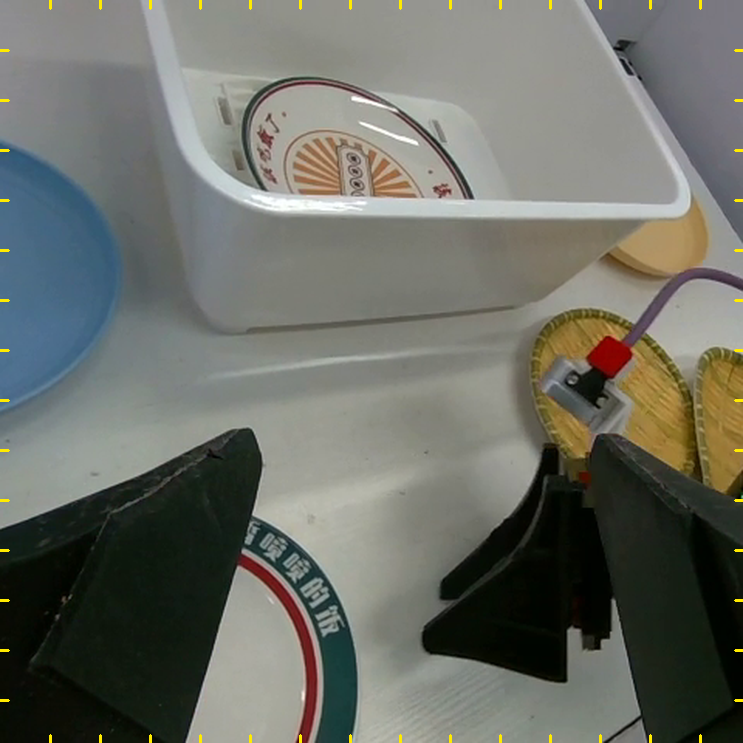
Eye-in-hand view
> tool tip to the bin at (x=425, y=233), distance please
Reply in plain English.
Straight-line range from the fingertips to the bin at (x=425, y=233): 0.196 m.
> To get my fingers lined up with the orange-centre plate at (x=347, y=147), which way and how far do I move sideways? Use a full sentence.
The sideways correction needed to align the end effector with the orange-centre plate at (x=347, y=147) is 0.074 m left.
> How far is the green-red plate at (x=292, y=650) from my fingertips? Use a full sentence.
Right now, the green-red plate at (x=292, y=650) is 0.252 m from the gripper tips.
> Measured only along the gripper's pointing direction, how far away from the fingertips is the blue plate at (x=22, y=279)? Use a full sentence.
Only counting the approach direction, the blue plate at (x=22, y=279) is forward of the fingertip plane by 0.192 m.
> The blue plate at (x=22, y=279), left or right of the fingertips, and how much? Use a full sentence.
The lateral move that lines the hand up with the blue plate at (x=22, y=279) is 0.250 m left.
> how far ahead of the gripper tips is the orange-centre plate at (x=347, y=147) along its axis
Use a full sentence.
To be level with the orange-centre plate at (x=347, y=147), the gripper must still advance 0.368 m.
